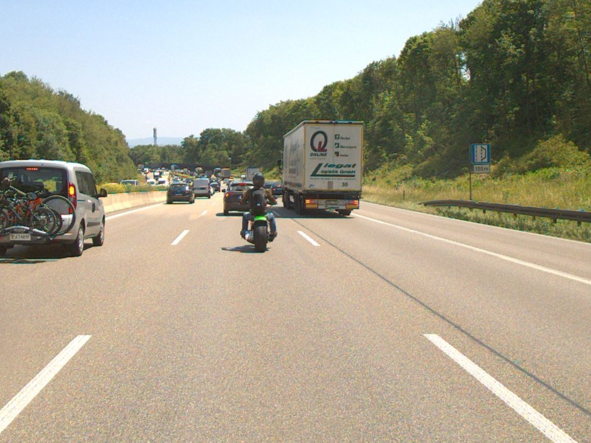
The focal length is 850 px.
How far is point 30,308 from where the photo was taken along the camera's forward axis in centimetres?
990

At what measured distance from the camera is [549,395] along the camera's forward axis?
620cm

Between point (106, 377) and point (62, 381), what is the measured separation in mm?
324

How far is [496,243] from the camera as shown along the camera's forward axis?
21791mm

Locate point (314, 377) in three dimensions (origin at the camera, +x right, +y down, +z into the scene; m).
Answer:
(0.14, 1.15, 6.64)

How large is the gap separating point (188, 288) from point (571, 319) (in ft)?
16.7

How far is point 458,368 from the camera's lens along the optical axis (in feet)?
23.2

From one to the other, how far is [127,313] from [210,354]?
2408mm

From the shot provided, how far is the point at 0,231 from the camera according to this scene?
14745mm

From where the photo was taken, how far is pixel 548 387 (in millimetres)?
6472

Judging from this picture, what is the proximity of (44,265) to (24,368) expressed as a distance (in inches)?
329

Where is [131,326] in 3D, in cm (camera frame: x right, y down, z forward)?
(-171, 105, 883)

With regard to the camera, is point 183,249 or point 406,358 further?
point 183,249

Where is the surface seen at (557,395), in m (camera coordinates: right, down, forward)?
(1.86, 1.18, 6.21)

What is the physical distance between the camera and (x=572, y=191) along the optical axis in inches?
1258

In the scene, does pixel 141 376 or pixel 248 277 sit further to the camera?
pixel 248 277

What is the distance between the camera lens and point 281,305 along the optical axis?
10.4 metres

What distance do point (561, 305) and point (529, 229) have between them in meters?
17.8

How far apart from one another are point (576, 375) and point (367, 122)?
97.2 ft

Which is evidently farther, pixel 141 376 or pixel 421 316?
pixel 421 316

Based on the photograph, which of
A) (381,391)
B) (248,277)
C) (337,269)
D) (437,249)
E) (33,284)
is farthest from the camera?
(437,249)

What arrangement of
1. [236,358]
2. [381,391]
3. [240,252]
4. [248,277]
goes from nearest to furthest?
[381,391] < [236,358] < [248,277] < [240,252]

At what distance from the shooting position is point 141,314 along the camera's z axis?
9.62m
